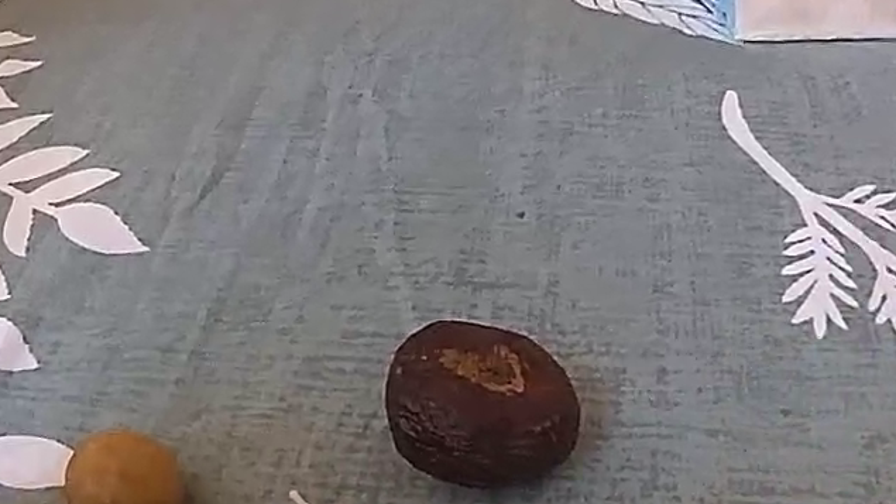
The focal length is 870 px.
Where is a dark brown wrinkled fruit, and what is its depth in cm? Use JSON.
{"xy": [481, 403], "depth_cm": 17.3}
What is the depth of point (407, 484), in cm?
18.6
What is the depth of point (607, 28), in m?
0.310
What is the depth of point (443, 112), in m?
0.278
